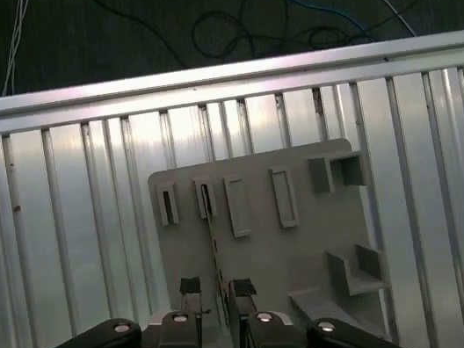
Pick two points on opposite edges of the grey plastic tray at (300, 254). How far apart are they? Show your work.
Physical size: about 20.5 cm
Edges: (165, 269), (366, 233)
Size in pixels = sqrt((366 - 165)^2 + (269 - 233)^2) = 204 px
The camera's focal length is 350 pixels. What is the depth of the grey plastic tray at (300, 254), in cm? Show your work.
Distance from the camera = focal length * physical size / size in pixels = 350 * 20.5 / 204 = 35.2 cm
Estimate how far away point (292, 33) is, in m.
1.21
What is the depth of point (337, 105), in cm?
36.1
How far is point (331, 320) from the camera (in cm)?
11.4
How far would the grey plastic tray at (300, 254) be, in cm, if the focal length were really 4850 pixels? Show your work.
Distance from the camera = focal length * physical size / size in pixels = 4850 * 20.5 / 204 = 487.4 cm
